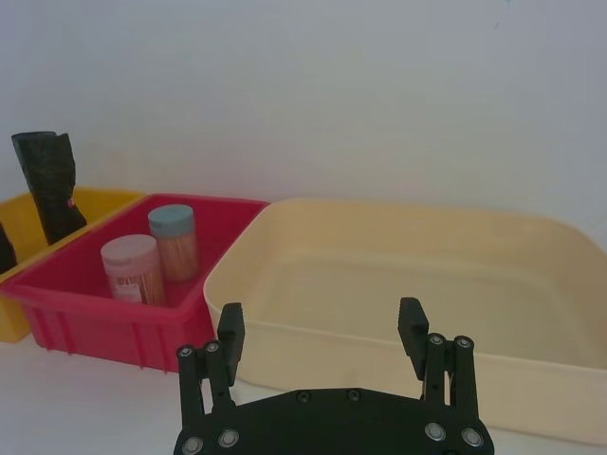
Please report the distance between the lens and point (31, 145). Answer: The depth is 0.401 metres.
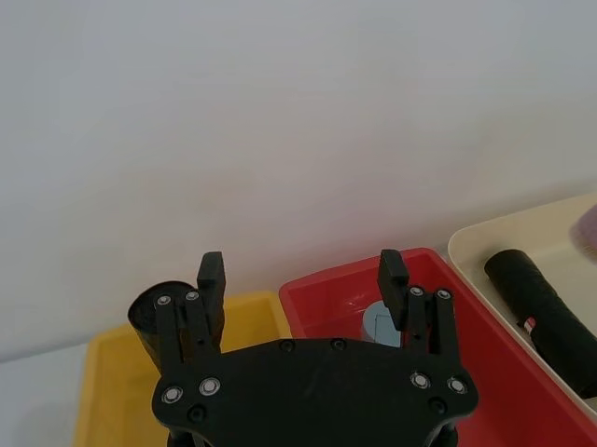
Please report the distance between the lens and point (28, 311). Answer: The depth is 0.386 metres.
